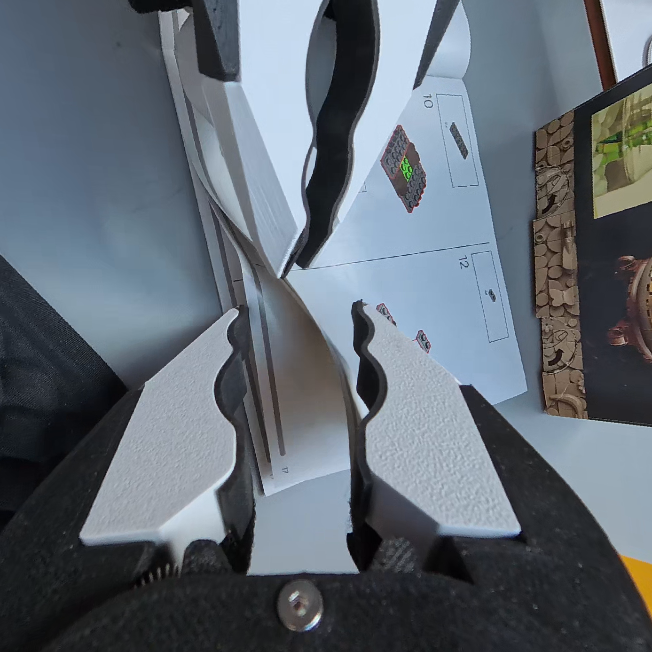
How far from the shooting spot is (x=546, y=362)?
249 mm

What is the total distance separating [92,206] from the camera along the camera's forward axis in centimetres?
14.4

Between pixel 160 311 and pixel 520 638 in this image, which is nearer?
pixel 520 638

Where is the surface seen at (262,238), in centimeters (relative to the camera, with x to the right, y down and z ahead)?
(-2.0, -2.7, 12.0)

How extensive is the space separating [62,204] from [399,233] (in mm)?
155

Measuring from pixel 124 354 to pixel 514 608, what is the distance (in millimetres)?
142

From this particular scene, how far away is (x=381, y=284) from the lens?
7.93 inches

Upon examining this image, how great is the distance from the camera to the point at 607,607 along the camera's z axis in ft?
0.177

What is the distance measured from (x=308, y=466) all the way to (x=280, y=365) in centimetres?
4.8

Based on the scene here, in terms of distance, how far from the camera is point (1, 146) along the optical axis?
0.133 m

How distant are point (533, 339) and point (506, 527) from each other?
216mm

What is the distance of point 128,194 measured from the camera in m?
0.150

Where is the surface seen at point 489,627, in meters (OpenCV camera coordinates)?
(0.020, 0.038, 0.047)

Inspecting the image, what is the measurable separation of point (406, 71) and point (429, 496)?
11.4 centimetres

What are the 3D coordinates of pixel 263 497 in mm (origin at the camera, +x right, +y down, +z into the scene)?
(-28, 76, 163)

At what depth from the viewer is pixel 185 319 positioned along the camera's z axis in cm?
15.6

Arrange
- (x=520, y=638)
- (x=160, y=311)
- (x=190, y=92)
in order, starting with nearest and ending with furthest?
(x=520, y=638) < (x=190, y=92) < (x=160, y=311)

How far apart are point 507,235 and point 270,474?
20.4 centimetres

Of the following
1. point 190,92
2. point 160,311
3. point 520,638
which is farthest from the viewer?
point 160,311

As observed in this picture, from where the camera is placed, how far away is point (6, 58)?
136mm

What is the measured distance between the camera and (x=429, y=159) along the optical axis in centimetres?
22.5

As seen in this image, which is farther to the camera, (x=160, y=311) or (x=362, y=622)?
(x=160, y=311)
